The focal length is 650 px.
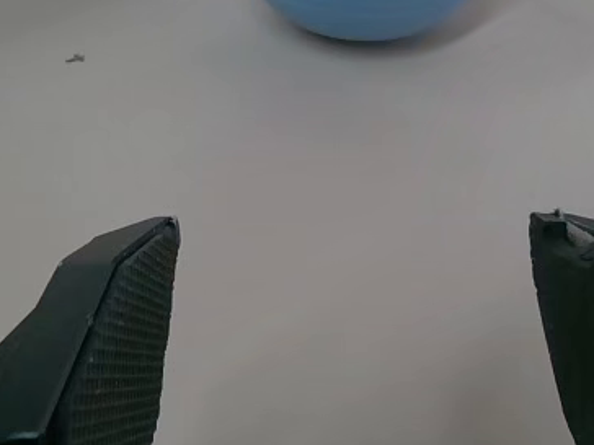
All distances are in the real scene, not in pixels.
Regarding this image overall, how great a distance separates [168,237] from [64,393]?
0.131 ft

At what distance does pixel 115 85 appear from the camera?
0.909 feet

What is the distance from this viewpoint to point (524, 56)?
0.992 ft

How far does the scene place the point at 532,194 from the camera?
0.770 ft

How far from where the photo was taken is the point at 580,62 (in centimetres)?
30.1

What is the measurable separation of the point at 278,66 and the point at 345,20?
38 mm

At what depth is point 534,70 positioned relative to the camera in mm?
294

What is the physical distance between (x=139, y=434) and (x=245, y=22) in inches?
10.59

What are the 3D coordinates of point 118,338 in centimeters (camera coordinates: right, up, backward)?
(-2.0, -1.3, -7.4)

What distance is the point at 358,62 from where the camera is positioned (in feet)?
0.961

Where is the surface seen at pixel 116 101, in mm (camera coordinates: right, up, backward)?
(-76, 51, -268)

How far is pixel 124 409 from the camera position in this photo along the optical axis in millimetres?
75

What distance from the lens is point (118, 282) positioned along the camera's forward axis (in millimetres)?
75

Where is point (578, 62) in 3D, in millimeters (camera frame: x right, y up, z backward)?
(134, 76, -301)

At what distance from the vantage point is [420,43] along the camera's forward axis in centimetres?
30.7

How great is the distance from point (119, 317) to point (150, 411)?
0.73 inches
